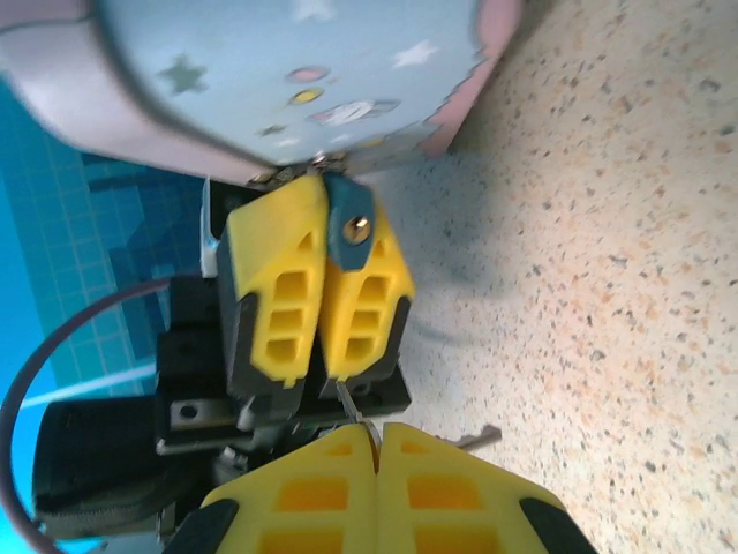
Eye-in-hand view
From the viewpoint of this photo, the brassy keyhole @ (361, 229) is 127 mm away.
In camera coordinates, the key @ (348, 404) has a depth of 165 mm.
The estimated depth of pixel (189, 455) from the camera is 214 mm.
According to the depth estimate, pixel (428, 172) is 243 mm from the camera.
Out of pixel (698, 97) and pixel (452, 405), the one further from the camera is pixel (452, 405).
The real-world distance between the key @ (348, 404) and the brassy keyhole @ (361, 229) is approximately 71 mm.
